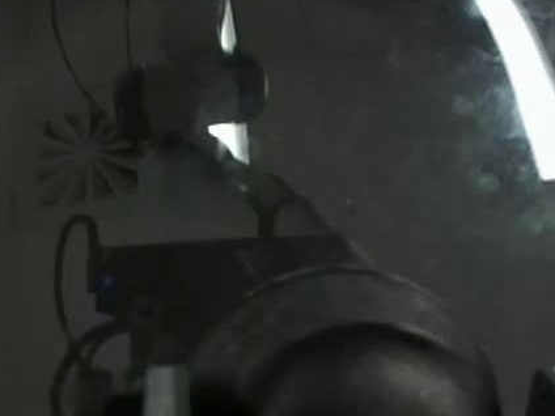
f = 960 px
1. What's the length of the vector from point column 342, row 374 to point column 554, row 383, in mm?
35mm
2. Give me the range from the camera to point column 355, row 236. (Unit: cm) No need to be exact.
20cm
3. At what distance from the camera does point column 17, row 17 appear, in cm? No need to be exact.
19cm
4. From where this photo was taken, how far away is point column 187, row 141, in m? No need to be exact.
0.20m
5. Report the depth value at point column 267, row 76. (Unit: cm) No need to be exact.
20cm
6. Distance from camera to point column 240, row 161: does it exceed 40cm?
no
